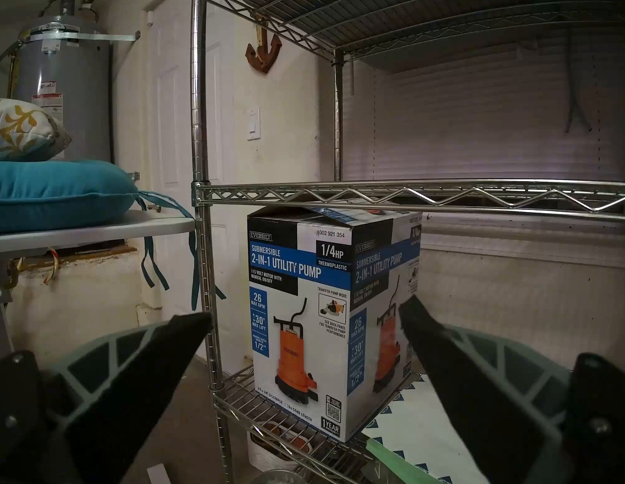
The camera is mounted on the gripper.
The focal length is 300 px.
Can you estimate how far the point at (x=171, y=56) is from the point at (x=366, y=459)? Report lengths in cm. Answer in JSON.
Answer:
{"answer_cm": 183.7}
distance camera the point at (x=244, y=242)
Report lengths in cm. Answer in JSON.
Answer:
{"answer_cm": 124.3}
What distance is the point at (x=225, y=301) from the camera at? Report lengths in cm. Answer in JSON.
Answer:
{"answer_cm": 141.7}
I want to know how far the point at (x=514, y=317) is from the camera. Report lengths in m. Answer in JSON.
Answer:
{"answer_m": 0.680}
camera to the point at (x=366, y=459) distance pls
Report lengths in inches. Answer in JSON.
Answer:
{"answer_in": 16.2}
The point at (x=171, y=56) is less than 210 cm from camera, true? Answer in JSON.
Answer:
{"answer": true}
